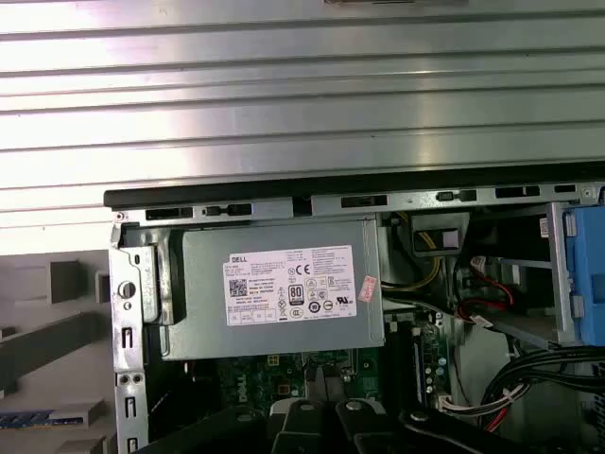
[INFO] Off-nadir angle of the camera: 4 deg
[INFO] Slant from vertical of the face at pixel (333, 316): 88 deg
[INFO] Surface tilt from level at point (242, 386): 3 deg
